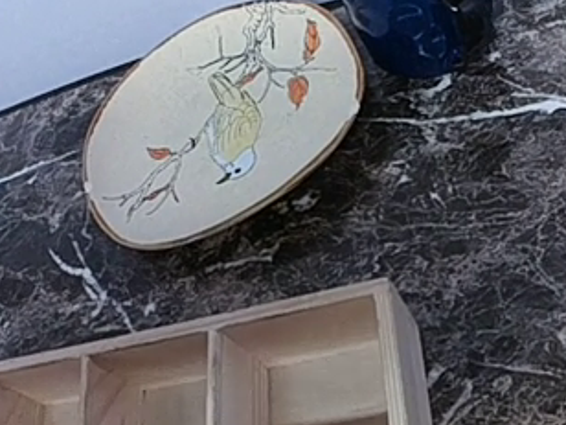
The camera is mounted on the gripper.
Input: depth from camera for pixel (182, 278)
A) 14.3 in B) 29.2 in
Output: A
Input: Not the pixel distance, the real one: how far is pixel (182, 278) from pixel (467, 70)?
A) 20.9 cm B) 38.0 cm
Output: A
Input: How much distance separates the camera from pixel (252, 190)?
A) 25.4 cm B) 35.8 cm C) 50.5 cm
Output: B
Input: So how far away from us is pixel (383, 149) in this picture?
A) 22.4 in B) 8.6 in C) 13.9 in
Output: C
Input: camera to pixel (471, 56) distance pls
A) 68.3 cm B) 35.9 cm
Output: B
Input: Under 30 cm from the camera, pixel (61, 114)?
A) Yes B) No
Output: B
